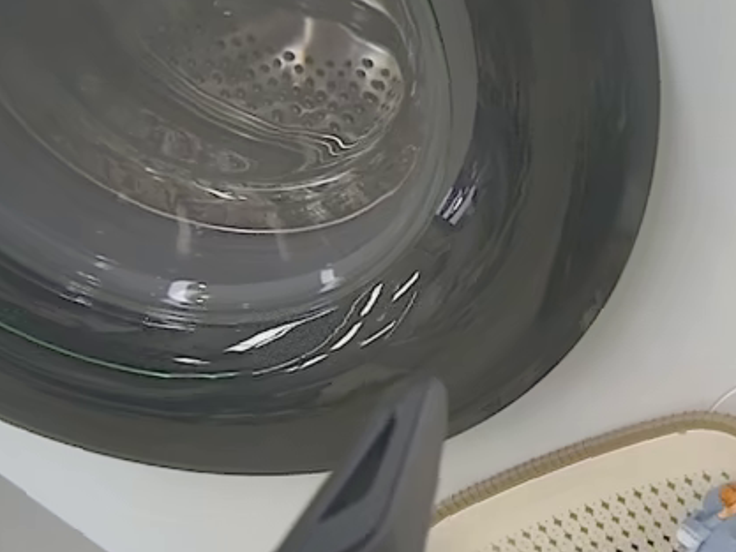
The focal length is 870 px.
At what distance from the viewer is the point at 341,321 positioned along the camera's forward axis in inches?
19.96

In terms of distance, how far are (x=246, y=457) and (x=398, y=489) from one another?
0.482 m

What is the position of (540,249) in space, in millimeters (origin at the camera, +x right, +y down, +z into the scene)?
(84, -14, 428)

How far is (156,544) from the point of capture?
684 mm

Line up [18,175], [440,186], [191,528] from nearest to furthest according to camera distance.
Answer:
[440,186], [18,175], [191,528]

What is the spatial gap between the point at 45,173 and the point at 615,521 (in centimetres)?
41.2

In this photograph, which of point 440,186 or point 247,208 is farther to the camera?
point 247,208

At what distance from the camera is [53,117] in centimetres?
53.5

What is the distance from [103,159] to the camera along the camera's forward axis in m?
0.549

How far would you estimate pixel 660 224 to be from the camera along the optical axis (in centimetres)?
45.6

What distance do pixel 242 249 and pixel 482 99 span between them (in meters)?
0.204

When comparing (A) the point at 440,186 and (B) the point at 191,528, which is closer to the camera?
(A) the point at 440,186

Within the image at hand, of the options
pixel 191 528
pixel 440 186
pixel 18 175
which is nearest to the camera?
pixel 440 186

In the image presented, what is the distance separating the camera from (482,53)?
40.3 centimetres

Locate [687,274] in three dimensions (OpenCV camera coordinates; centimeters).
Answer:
(17.9, -0.3, 47.3)

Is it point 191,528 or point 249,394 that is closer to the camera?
point 249,394

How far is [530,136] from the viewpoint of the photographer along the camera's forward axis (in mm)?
402

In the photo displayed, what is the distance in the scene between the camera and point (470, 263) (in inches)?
17.81

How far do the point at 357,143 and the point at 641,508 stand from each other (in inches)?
11.92

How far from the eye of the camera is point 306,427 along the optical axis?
21.01 inches

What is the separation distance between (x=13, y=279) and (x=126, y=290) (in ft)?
0.189

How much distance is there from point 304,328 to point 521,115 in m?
0.189

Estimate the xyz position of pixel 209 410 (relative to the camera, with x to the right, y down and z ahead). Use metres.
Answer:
(-0.091, 0.080, 0.545)
